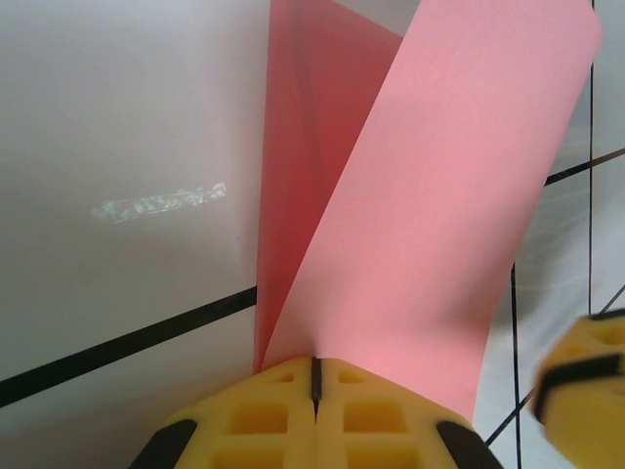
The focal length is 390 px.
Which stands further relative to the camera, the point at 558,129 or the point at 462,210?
the point at 558,129

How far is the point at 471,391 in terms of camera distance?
149 mm

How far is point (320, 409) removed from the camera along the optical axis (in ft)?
0.221

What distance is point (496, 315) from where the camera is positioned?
0.519 feet

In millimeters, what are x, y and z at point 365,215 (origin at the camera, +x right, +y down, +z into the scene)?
(15, -6, 104)

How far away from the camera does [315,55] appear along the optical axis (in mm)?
91

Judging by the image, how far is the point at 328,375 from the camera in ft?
0.266

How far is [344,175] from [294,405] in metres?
0.055

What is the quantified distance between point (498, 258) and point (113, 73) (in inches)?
5.72

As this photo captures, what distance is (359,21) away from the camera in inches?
3.87

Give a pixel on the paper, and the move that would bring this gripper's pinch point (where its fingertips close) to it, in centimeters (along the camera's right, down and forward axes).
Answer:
[439, 195], offset (4.0, -4.7, 3.1)

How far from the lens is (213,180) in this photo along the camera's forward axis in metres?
0.077

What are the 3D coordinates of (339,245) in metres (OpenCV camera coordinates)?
(0.007, 0.002, 0.099)

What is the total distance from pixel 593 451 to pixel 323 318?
6.8 centimetres

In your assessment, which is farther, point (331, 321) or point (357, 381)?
point (331, 321)

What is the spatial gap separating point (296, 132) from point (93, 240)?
1.89 inches

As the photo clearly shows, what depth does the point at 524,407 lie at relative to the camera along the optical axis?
18.4 centimetres
